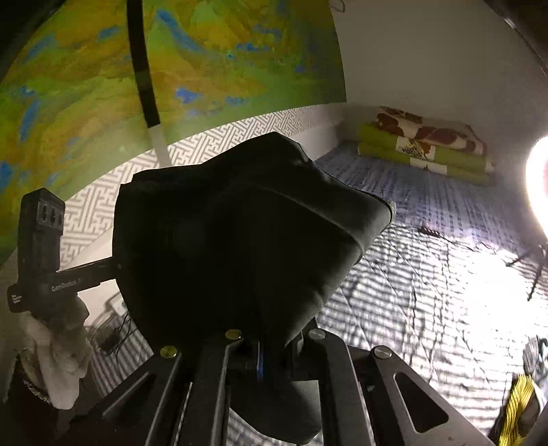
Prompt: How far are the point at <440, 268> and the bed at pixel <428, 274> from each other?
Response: 2.0 inches.

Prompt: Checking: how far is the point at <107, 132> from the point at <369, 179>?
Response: 41.1 inches.

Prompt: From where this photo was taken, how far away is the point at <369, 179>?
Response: 36.7 inches.

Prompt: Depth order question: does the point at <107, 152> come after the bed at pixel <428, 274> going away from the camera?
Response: No.

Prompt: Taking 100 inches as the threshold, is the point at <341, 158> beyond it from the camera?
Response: No.

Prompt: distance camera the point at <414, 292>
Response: 15.9 inches.

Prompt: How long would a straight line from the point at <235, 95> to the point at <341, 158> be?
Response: 33.3 inches.

